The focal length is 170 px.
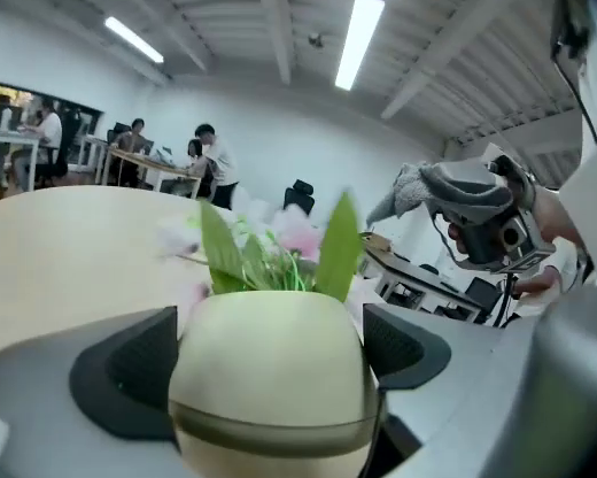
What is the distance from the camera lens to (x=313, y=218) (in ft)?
9.879

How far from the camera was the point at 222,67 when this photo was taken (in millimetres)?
2214

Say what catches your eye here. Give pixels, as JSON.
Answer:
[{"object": "pot", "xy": [276, 384]}]

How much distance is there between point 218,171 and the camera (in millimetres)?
1924

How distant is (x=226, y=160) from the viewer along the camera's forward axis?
190.4 centimetres

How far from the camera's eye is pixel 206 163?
1.893 m
